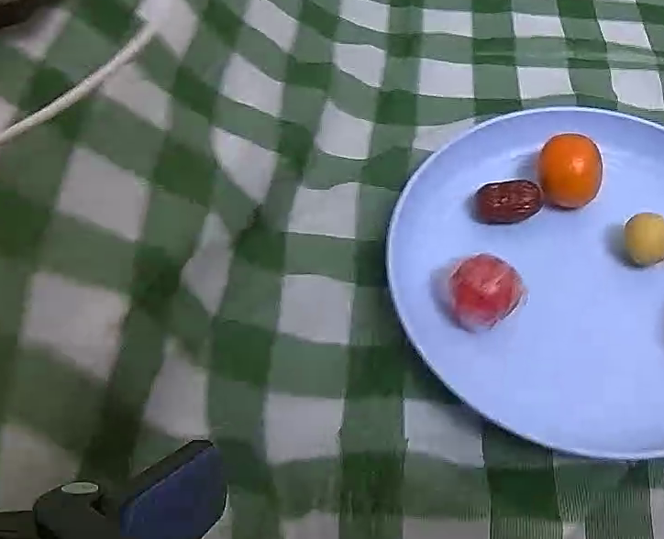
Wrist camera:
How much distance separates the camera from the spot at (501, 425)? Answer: ~247 millimetres.
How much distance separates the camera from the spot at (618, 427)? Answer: ~261 millimetres.
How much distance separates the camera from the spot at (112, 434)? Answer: ~205 millimetres.
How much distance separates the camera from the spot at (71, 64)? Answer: ~250 millimetres.
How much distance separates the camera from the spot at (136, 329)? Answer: ~223 millimetres.
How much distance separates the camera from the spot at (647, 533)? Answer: ~235 millimetres.
